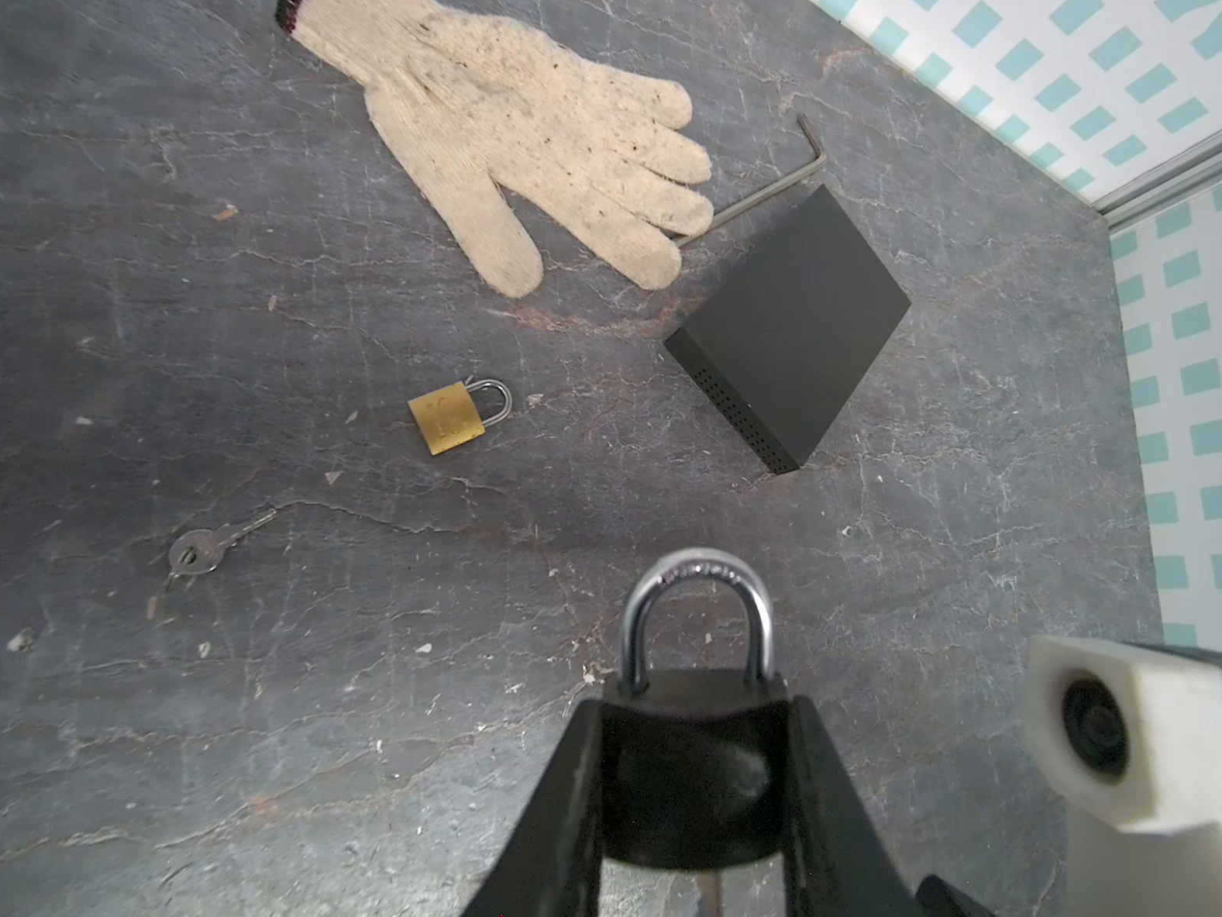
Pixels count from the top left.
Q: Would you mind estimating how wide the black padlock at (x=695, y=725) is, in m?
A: 0.03
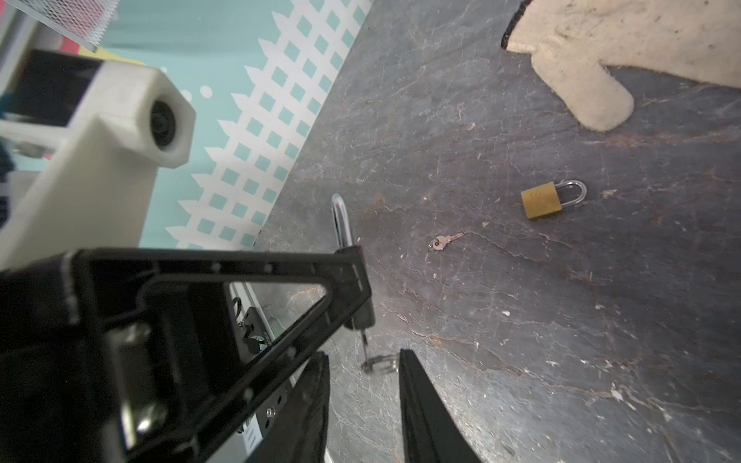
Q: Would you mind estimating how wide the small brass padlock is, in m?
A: 0.02
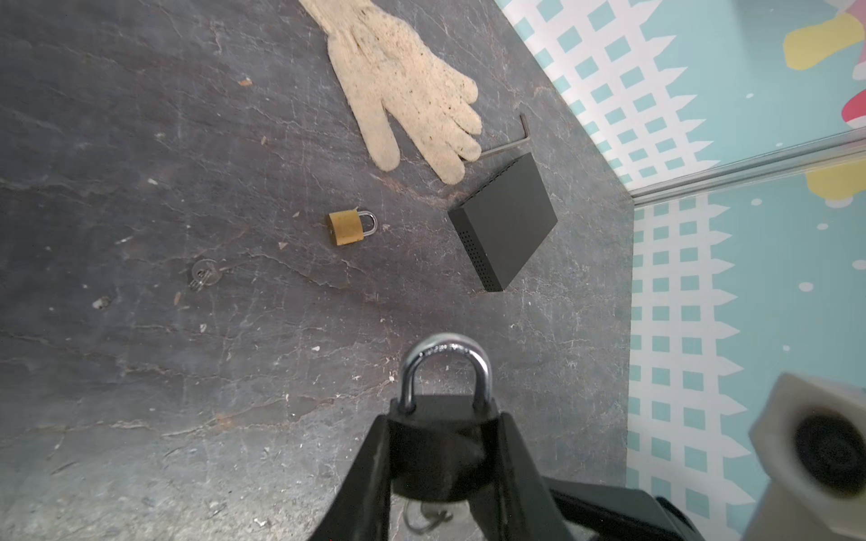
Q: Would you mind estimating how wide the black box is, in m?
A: 0.10
